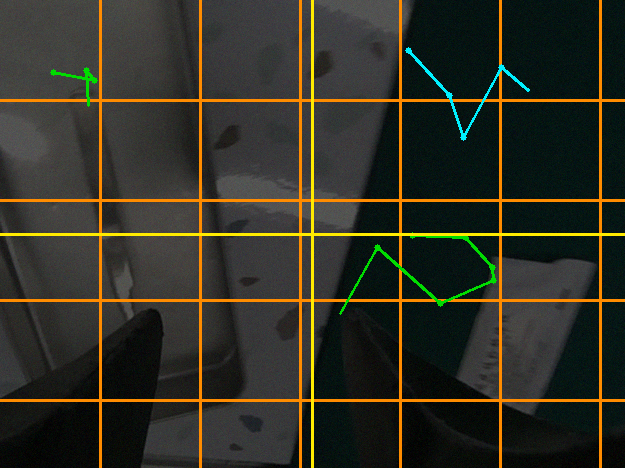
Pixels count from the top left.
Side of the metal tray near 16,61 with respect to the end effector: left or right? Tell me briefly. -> With the gripper as reference, the metal tray near 16,61 sits to the left.
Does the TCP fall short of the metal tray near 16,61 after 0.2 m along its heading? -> Nope.
